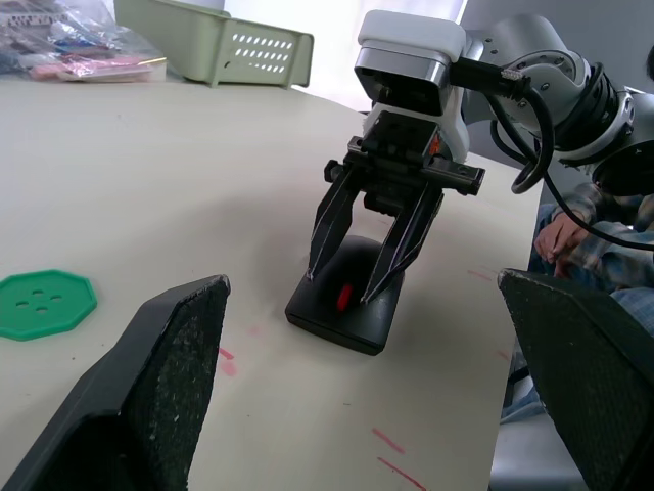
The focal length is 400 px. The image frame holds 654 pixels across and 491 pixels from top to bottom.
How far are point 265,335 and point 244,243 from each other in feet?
0.301

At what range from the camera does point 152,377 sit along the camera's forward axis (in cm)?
6.1

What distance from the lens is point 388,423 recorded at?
0.608 feet

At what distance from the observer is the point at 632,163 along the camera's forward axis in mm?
290

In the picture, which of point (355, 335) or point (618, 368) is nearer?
point (618, 368)

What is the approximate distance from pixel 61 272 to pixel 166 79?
59.5 cm

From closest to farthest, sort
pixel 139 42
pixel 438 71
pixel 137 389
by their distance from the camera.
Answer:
pixel 137 389 < pixel 438 71 < pixel 139 42

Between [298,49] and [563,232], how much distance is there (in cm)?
70.5

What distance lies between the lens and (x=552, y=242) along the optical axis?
35.33 inches

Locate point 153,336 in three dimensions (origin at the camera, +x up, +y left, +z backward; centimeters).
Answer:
(-1.4, 2.8, -6.5)

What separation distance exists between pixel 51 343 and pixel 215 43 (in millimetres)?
638

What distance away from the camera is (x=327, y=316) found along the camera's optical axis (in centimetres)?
22.0

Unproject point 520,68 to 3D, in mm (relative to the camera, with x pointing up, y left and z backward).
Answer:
(116, -124, -253)

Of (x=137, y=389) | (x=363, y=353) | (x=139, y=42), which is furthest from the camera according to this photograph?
(x=139, y=42)

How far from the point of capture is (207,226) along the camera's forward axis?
30.1 centimetres

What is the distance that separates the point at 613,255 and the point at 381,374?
0.816 m

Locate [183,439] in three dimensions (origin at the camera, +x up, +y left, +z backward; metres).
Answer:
(-0.034, 0.026, -0.072)

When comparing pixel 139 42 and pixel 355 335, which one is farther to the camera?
pixel 139 42

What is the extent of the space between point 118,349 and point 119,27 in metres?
0.775

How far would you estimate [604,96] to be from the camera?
261 millimetres

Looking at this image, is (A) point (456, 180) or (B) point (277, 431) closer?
(B) point (277, 431)

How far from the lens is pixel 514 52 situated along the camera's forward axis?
0.846 ft

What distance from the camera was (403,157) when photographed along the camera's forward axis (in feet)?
0.720
